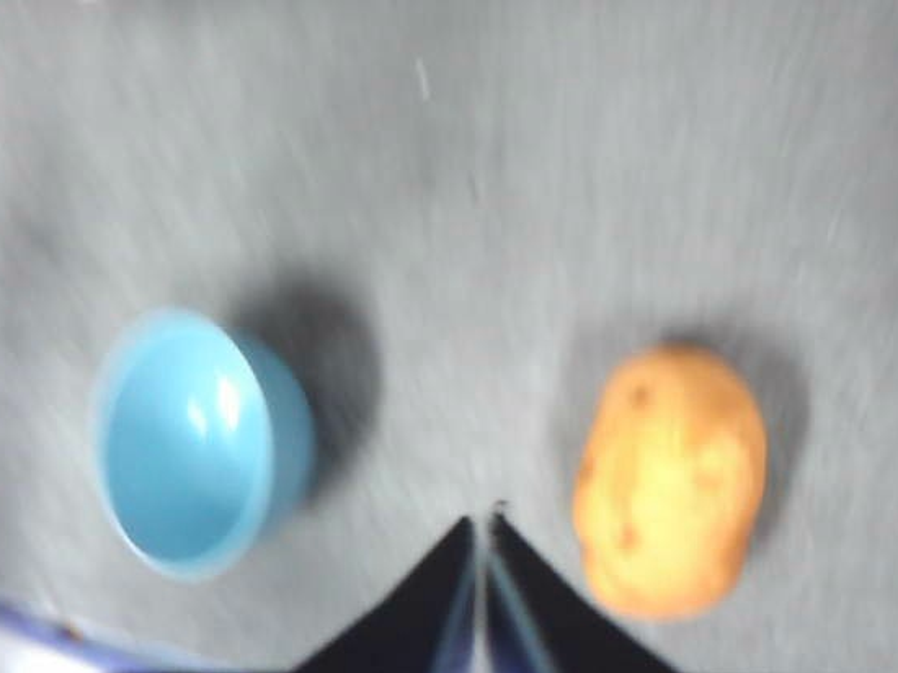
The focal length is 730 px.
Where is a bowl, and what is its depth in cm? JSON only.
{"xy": [198, 443], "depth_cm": 40.2}
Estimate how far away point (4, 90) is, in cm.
52.3
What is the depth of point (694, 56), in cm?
28.7
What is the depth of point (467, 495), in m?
0.332
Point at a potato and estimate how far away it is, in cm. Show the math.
Pixel: (670, 481)
Opposite edges: (635, 618), (705, 351)
Size in pixels = sqrt((705 - 635)^2 + (618 - 351)^2) = 276 px
Physical size: about 9.5 cm
Distance from the camera = focal length * physical size / size in pixels = 730 * 9.5 / 276 = 25.1 cm
